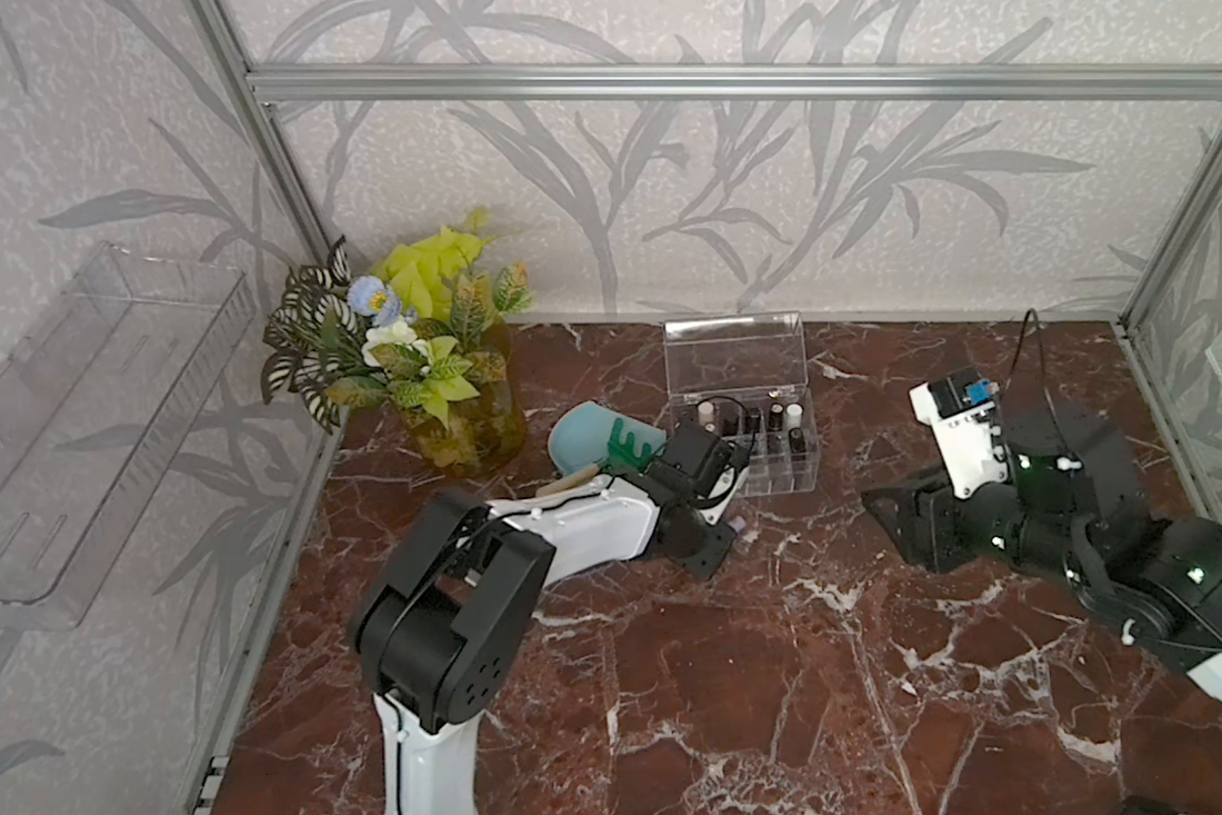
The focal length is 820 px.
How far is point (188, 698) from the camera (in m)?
0.891
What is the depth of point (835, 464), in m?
1.071
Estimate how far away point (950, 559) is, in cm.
61.8
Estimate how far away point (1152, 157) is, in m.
1.070
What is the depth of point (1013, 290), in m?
1.247
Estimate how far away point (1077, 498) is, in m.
0.511
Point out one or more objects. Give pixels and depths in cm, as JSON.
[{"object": "green toy rake", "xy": [622, 449], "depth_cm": 106.9}, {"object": "teal toy shovel", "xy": [582, 434], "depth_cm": 109.0}, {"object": "clear acrylic lipstick organizer", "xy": [755, 363], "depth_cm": 118.3}, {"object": "artificial flowers in yellow vase", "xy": [420, 333], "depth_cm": 89.8}]
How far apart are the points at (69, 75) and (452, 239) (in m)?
0.360
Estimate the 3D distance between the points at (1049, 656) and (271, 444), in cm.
98.7
